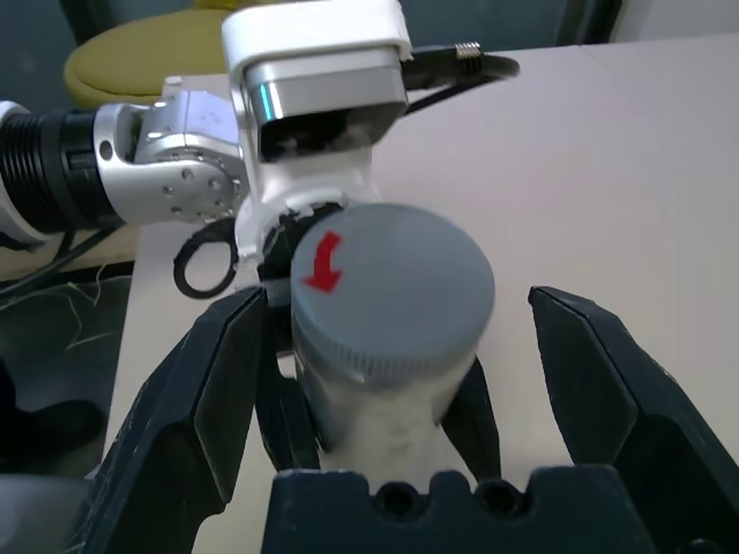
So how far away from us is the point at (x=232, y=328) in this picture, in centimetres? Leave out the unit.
10.1

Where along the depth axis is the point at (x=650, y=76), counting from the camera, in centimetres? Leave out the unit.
65.0

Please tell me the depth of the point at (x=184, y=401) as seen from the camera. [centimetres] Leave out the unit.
7.9

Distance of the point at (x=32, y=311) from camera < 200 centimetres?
yes

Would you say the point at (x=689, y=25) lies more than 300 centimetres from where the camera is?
no

